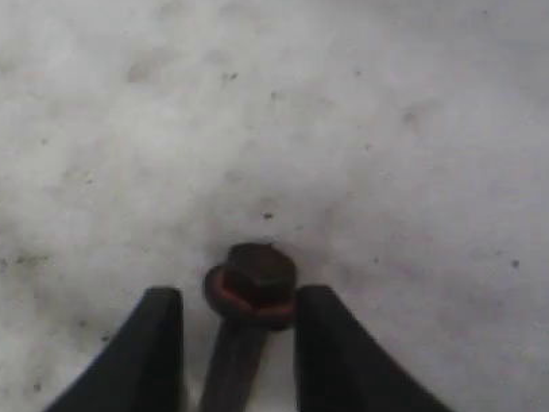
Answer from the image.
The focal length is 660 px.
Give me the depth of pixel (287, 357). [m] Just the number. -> 0.150
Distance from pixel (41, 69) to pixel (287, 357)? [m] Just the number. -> 0.081
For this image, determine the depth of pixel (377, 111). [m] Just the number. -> 0.132
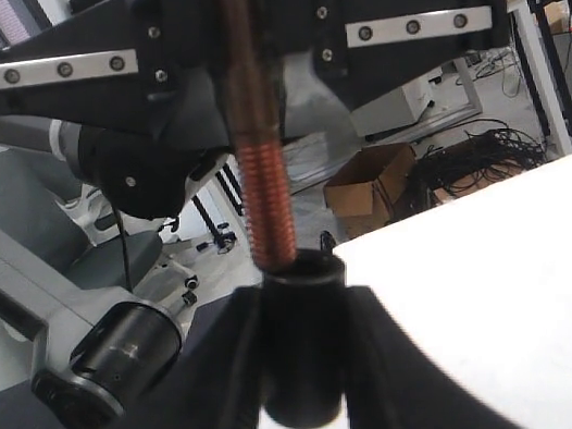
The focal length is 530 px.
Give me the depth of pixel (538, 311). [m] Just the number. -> 0.462
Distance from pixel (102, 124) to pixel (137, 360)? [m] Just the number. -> 0.296
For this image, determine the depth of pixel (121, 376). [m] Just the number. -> 0.407
